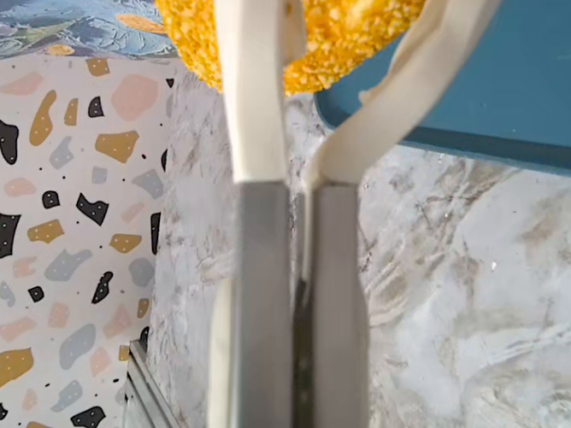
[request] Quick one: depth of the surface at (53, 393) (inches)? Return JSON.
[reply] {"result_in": 30.8}
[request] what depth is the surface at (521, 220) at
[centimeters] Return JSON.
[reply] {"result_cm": 24.9}
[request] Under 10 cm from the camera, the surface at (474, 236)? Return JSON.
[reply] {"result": false}
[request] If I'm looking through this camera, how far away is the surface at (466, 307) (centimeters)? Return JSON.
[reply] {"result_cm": 27.7}
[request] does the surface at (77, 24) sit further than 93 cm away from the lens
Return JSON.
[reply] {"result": false}
